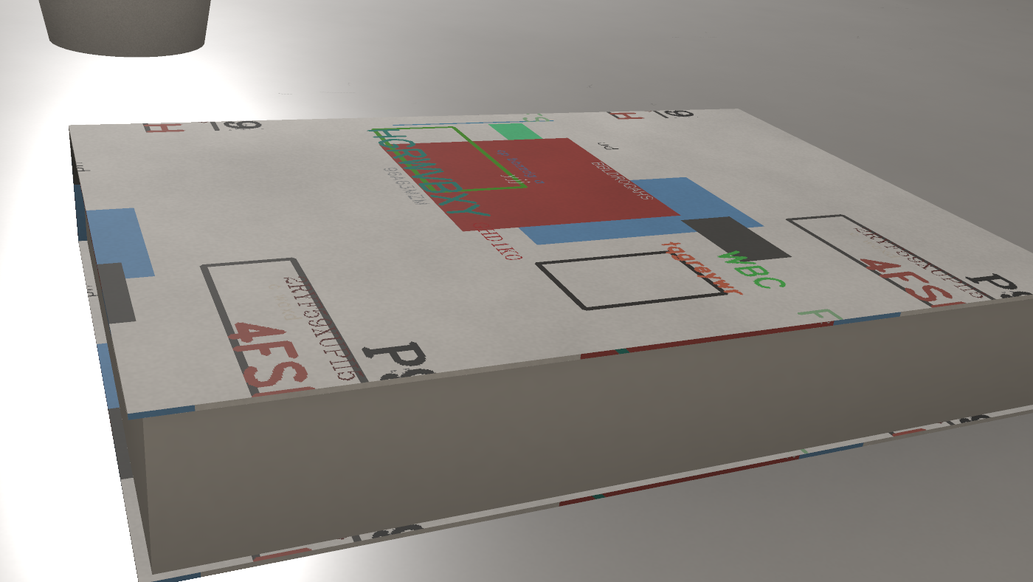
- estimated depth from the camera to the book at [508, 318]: 7.0 inches.
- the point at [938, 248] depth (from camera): 9.0 inches.
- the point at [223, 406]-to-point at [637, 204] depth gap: 3.5 inches.
